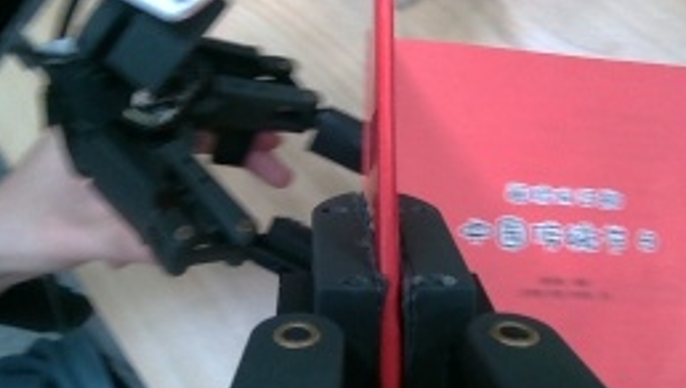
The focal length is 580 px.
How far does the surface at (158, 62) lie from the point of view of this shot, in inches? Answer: ~7.5in
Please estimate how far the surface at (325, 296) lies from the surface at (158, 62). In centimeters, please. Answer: ~13.9cm
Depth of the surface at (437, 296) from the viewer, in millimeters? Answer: ~79mm
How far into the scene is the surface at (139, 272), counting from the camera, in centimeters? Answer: ~40.5cm
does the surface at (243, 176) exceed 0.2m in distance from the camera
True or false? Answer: true
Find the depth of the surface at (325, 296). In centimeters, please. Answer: ~7.8cm
